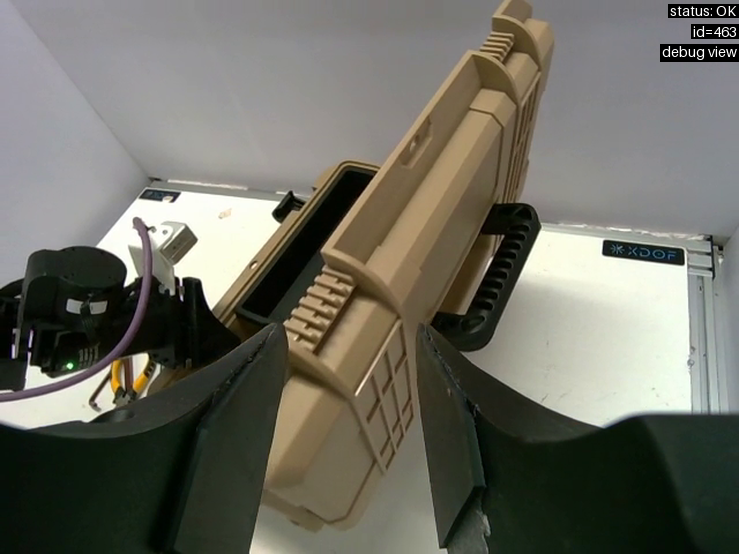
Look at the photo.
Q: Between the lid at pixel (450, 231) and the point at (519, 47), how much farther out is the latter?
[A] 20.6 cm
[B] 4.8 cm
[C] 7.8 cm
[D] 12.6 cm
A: B
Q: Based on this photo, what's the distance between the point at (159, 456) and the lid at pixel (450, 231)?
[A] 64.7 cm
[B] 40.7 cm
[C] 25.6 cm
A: C
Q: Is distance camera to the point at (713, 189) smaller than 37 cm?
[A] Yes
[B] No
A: B
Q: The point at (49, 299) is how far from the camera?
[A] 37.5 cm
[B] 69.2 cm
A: A
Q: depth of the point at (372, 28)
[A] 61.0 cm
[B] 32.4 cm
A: A
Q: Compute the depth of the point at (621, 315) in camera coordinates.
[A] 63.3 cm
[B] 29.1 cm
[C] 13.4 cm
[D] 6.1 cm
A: A
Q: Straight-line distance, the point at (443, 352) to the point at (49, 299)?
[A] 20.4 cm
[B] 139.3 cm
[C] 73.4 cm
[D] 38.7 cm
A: D
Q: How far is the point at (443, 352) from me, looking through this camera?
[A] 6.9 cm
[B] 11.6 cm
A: B
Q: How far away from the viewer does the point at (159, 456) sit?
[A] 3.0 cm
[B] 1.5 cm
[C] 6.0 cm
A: C
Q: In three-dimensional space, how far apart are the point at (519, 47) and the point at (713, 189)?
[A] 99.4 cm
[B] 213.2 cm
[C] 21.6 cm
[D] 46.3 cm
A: D
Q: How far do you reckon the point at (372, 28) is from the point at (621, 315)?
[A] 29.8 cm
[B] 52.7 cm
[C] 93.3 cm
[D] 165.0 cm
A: B
